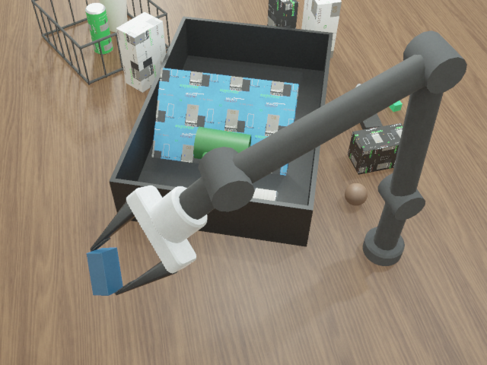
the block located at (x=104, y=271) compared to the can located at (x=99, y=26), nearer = block
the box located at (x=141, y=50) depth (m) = 1.37
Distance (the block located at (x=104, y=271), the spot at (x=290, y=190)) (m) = 0.51
